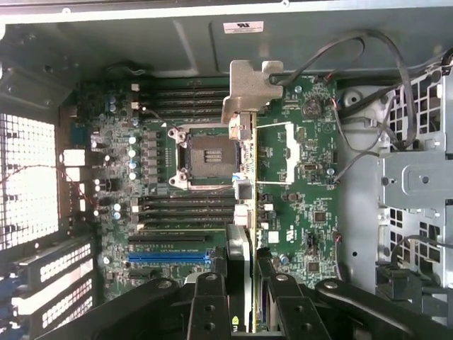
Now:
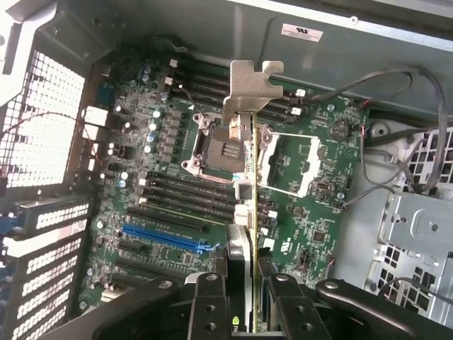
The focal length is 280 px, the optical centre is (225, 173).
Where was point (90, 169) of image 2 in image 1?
[83, 210]
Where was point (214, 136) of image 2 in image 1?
[193, 146]
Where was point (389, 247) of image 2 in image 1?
[391, 209]
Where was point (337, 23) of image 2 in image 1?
[271, 11]
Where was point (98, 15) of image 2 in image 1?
[47, 62]
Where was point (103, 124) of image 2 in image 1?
[83, 163]
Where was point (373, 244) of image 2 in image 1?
[375, 210]
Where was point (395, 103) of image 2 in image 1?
[359, 69]
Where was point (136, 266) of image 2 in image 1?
hidden
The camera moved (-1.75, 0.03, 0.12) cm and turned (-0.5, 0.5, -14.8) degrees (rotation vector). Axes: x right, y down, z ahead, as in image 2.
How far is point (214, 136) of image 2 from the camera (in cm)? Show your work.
In image 1: (193, 146)
Lens distortion: small
With the camera's turn undone = (193, 146) rotated by (0.5, -0.5, 14.8) degrees = (199, 136)
Parallax in x = 199 - 214 = -15 px
Pixels from centre = 199 - 225 = -26 px
Depth = (focal length × move right - pixels from centre × move ahead) / parallax = (280 × (-1.75) - (-26) × 0.12) / (-15) = (-490 - (-3.12)) / (-15) = -486.88 / (-15) = 32.5 cm
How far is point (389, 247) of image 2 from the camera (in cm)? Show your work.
In image 1: (391, 209)
Lens distortion: small
With the camera's turn undone = (391, 209) rotated by (0.5, -0.5, 14.8) degrees = (373, 247)
Parallax in x = 373 - 389 = -16 px
Pixels from centre = 373 - 225 = 148 px
Depth = (focal length × move right - pixels from centre × move ahead) / parallax = (280 × (-1.75) - 148 × 0.12) / (-16) = (-490 - 17.76) / (-16) = -507.76 / (-16) = 31.7 cm
